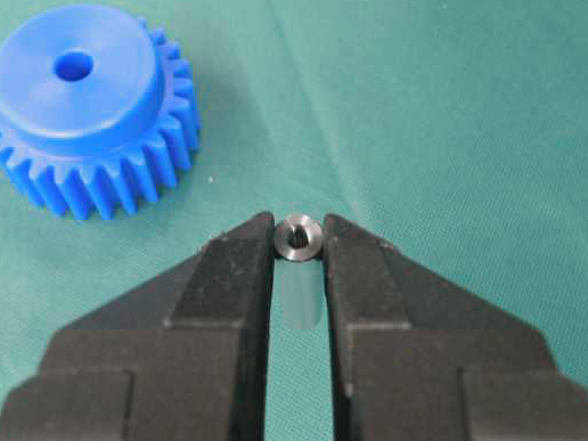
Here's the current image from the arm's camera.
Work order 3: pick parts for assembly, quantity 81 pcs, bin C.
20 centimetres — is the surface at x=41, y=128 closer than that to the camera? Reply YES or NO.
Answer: NO
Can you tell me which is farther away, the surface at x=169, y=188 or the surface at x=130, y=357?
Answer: The surface at x=169, y=188
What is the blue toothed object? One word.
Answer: Gear
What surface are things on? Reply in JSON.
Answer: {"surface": "green cloth"}
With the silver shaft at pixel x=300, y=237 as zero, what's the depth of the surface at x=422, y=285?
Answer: -3.6 centimetres
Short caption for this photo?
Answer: Gripper holding a small cylinder
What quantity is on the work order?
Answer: 81 pcs
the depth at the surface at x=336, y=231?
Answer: 13.7 centimetres
